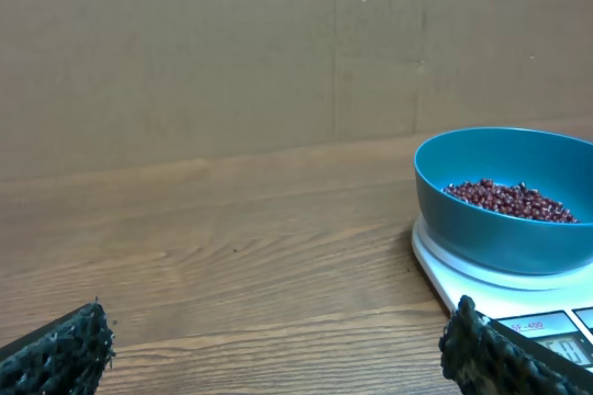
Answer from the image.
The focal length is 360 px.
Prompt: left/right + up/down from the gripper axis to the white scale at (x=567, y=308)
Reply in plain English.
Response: The alignment correction needed for the white scale at (x=567, y=308) in the gripper's own frame is 21.1 cm right and 11.8 cm down.

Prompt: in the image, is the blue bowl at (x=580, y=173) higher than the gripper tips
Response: Yes.

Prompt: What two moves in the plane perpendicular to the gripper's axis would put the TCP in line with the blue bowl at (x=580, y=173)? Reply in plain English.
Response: To center the blue bowl at (x=580, y=173) on the tool axis, the gripper moves 26.6 cm right and 4.7 cm down.

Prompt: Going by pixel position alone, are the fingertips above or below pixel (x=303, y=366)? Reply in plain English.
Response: The fingertips appear above pixel (x=303, y=366) in the 2D image.

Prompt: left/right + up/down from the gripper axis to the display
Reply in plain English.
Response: The sideways and vertical offset from the gripper's axis to the display is 19.6 cm right and 12.5 cm down.

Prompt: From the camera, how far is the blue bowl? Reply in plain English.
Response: The z-distance from the camera to the blue bowl is 31.7 cm.

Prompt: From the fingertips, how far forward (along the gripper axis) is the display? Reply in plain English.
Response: Looking down the gripper's axis, the fingertips are behind the display by 10.1 cm.

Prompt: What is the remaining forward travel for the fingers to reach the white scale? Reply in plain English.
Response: The approach-axis offset between the TCP and the white scale is 13.0 cm.

